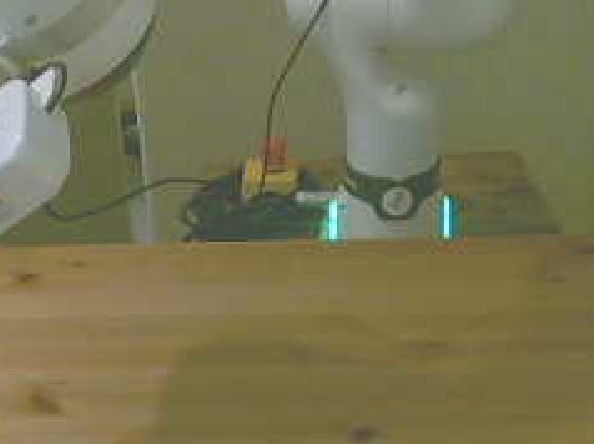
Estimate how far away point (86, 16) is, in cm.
57.7
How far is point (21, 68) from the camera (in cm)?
60.9
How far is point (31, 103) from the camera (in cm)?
51.7
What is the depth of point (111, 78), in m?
0.616
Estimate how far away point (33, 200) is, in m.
0.515
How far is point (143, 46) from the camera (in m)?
0.612
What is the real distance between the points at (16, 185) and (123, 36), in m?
0.146
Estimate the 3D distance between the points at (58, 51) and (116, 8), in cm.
4.4
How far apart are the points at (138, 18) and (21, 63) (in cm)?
7.9
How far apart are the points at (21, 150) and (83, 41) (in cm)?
12.6
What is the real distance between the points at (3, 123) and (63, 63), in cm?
10.1
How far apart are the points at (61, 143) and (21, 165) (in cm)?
3.3
